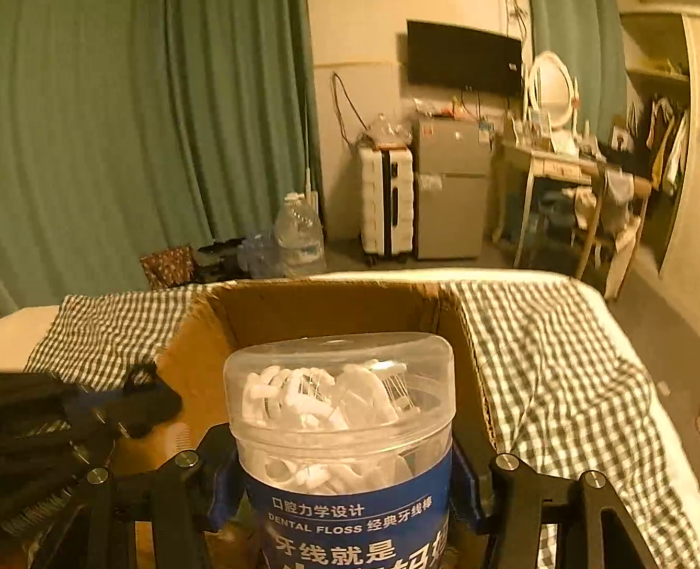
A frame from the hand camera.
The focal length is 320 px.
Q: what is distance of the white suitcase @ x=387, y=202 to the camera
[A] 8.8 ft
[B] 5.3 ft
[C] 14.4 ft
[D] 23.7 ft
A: [B]
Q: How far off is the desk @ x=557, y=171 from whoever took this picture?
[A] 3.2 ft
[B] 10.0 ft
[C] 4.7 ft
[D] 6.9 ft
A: [C]
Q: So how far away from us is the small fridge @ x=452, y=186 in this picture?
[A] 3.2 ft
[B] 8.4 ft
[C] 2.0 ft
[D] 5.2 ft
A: [D]
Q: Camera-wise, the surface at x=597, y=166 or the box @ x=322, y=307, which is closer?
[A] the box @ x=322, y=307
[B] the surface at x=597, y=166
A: [A]
